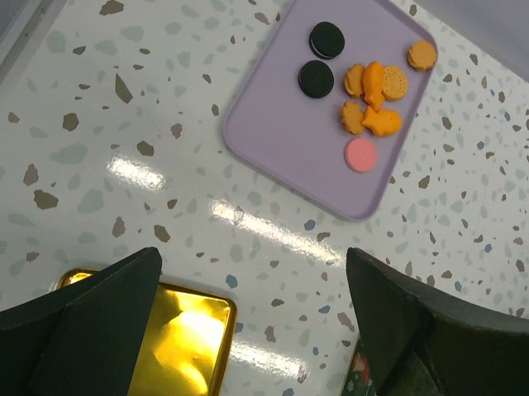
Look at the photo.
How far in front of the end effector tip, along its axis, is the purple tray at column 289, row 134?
24.0 cm

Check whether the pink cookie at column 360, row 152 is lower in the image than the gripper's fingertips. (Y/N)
N

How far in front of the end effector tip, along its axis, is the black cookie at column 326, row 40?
34.2 cm

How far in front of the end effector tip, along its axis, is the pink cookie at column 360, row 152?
24.0 cm

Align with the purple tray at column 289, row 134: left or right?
Right

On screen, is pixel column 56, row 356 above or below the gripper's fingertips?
Below

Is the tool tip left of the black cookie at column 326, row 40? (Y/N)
Y

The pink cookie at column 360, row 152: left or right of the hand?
Right

